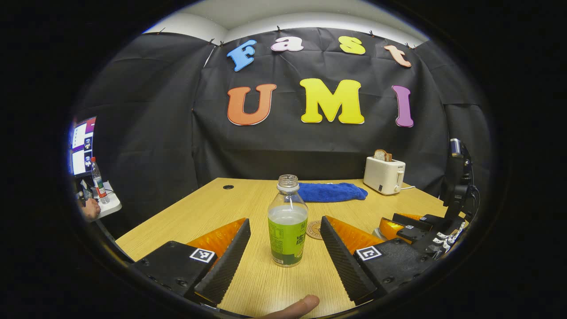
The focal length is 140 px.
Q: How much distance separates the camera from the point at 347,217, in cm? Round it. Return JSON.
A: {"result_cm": 35}
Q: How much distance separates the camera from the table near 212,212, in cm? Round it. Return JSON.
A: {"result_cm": 36}
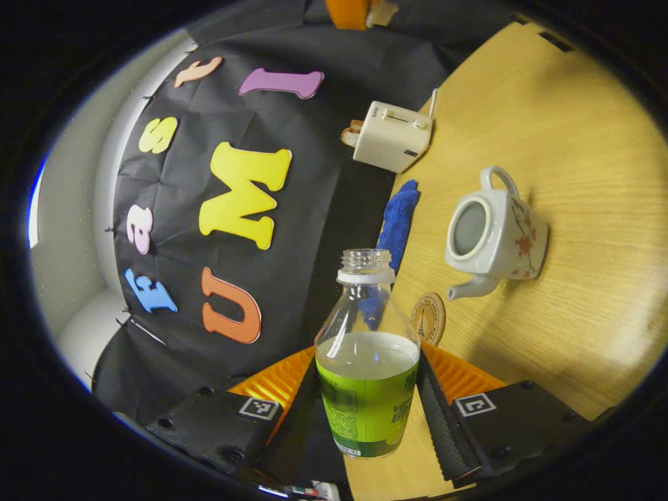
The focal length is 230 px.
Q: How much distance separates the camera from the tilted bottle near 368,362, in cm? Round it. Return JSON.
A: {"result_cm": 9}
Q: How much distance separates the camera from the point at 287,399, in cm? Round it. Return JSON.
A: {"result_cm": 7}
